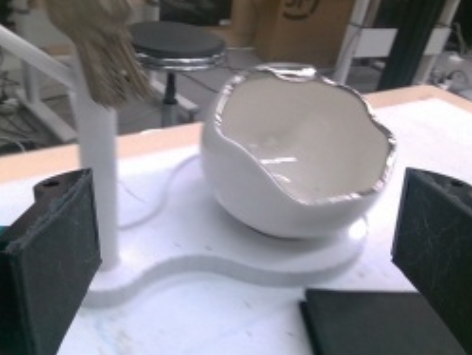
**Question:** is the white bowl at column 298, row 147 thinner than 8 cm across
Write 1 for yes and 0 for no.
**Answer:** 0

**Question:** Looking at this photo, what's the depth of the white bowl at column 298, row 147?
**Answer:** around 34.5 cm

